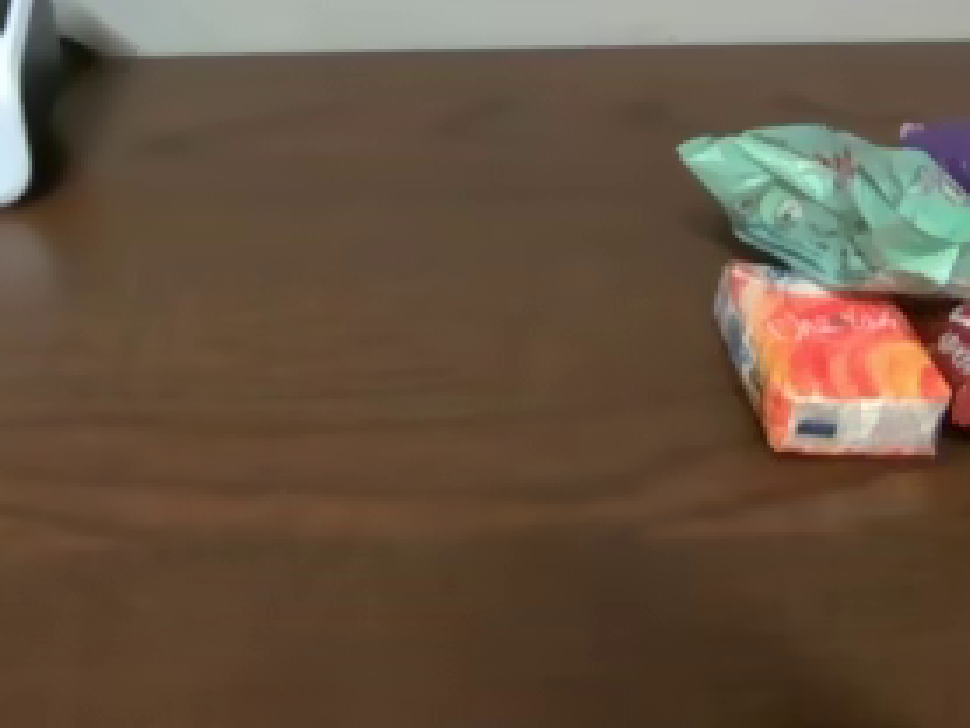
Which of the green packet at pixel (842, 204) or the small orange packet at pixel (842, 379) leaves more empty space between itself and the bottom of the image?
A: the small orange packet
B: the green packet
B: the green packet
Sliding a ruler held flat across the picture from its bottom edge upward, which of the green packet at pixel (842, 204) or the small orange packet at pixel (842, 379) does the ruler reach first?
A: the small orange packet
B: the green packet
A: the small orange packet
